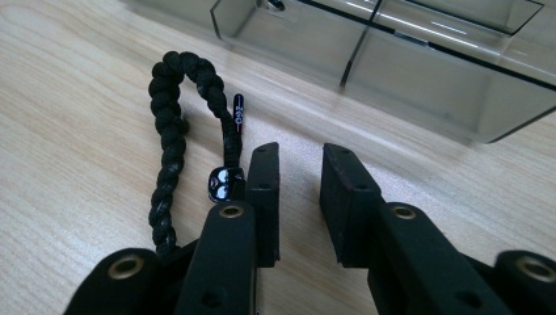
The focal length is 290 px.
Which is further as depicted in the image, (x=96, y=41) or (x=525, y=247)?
(x=96, y=41)

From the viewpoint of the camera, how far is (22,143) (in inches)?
4.78

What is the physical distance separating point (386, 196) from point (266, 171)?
0.06m

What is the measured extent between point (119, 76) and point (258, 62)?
0.216 ft

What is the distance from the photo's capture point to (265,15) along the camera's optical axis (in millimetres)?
146

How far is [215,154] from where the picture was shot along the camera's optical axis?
0.391 ft

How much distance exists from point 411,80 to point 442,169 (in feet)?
0.14

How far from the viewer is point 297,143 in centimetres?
12.1

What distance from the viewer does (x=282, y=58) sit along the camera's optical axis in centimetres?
13.7

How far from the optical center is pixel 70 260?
10.4cm

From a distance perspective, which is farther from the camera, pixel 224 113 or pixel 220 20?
pixel 220 20

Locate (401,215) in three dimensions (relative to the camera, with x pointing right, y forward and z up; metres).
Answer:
(0.029, 0.067, -0.014)

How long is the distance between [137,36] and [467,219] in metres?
0.17

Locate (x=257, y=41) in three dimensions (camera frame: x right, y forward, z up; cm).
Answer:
(-1.0, 14.0, 5.7)

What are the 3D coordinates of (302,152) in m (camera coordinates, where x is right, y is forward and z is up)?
(0.010, 0.119, 0.002)

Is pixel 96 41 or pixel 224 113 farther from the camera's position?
pixel 96 41

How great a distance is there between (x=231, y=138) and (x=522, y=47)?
0.481 feet

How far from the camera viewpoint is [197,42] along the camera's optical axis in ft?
0.46

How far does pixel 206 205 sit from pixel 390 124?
8.5cm

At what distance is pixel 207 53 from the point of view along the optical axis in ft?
0.45

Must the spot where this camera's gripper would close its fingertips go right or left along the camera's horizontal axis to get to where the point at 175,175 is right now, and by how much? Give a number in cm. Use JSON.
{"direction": "left", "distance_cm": 4.7}

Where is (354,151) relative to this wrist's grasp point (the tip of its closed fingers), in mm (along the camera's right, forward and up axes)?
(24, 7, 9)

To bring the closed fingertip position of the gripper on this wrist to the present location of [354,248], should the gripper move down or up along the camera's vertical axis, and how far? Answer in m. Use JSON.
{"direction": "down", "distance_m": 0.018}

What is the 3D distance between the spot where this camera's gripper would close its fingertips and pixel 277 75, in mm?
50

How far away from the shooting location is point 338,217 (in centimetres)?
7.9
